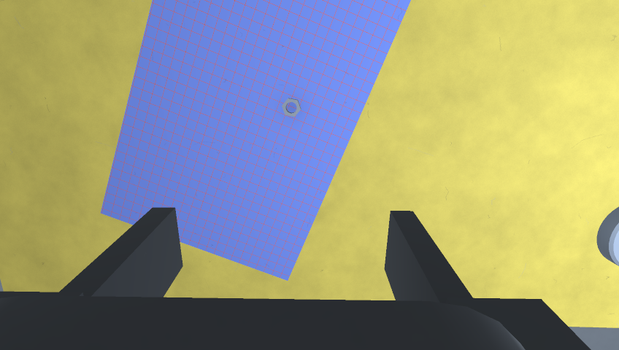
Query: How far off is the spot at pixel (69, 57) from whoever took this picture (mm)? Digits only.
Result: 374
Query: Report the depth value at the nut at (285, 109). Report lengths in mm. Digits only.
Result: 374
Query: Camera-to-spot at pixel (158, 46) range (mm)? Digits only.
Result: 368
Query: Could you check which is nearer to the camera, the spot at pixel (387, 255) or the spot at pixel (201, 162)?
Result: spot at pixel (387, 255)
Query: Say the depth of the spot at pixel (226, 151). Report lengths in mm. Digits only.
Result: 399
